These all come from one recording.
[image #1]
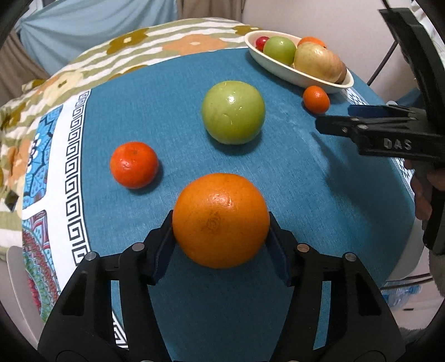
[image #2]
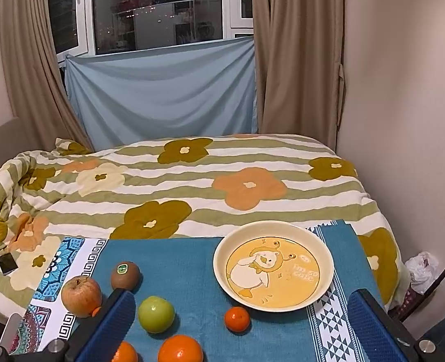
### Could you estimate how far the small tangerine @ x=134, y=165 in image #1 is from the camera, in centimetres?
The small tangerine @ x=134, y=165 in image #1 is at a depth of 11.3 cm.

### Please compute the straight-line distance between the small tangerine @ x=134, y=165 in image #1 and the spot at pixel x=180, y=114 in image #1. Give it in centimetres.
Taking depth into account, the small tangerine @ x=134, y=165 in image #1 and the spot at pixel x=180, y=114 in image #1 are 8.4 cm apart.

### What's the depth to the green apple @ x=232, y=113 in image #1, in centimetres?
From where the picture was taken, the green apple @ x=232, y=113 in image #1 is about 12.1 cm away.

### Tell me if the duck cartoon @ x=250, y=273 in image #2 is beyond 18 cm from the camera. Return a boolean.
true

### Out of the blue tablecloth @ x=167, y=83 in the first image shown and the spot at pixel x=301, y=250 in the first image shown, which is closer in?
Depth-wise, of the blue tablecloth @ x=167, y=83 in the first image shown and the spot at pixel x=301, y=250 in the first image shown, the nearer is the spot at pixel x=301, y=250 in the first image shown.

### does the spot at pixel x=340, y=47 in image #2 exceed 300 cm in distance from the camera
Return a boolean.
false

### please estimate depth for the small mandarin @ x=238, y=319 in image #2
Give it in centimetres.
The z-distance from the camera to the small mandarin @ x=238, y=319 in image #2 is 30.9 cm.

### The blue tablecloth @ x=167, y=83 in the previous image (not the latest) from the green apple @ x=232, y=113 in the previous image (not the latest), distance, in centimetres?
From the blue tablecloth @ x=167, y=83 in the previous image (not the latest) to the green apple @ x=232, y=113 in the previous image (not the latest) it is 13.5 cm.

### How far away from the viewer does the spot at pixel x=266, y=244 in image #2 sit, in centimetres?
The spot at pixel x=266, y=244 in image #2 sits 46.3 cm from the camera.

